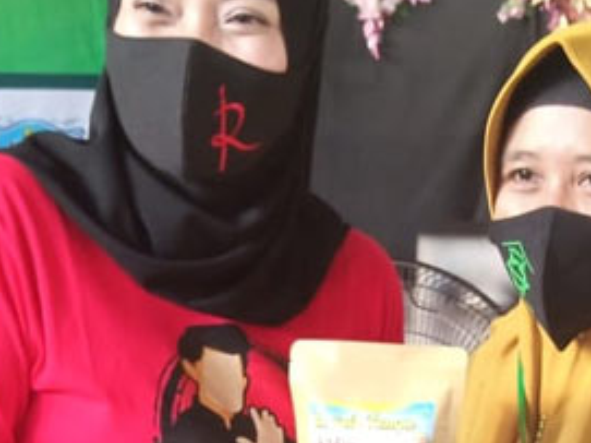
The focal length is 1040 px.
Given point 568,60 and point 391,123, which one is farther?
point 391,123

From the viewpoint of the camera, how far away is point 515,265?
1.07m

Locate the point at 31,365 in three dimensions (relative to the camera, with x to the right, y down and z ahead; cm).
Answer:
(-24, 14, 101)

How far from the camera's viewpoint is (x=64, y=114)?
3.67 meters

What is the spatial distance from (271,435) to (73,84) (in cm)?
280

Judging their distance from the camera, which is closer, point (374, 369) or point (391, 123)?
point (374, 369)

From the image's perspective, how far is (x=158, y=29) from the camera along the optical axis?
3.45ft

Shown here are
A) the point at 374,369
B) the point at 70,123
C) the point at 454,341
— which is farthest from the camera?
the point at 70,123

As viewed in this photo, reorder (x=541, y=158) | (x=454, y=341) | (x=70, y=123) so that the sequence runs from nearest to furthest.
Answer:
(x=541, y=158), (x=454, y=341), (x=70, y=123)

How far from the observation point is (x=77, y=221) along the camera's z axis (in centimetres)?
104

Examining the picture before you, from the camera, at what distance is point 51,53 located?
3.64 m

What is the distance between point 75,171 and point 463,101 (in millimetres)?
2283

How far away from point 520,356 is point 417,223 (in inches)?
80.3

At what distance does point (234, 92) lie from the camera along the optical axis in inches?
41.3

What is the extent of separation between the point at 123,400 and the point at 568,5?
2.52 meters

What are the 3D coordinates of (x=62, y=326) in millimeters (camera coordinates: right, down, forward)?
(-215, 98, 1002)

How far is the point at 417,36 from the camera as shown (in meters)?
3.24

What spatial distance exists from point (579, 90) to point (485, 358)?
35 centimetres

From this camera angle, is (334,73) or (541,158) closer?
(541,158)

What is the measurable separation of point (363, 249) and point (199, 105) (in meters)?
0.30

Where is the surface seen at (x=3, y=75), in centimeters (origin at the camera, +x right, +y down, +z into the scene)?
(-96, -48, 364)

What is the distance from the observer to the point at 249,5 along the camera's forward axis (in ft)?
3.45

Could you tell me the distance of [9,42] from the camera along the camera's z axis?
3632mm
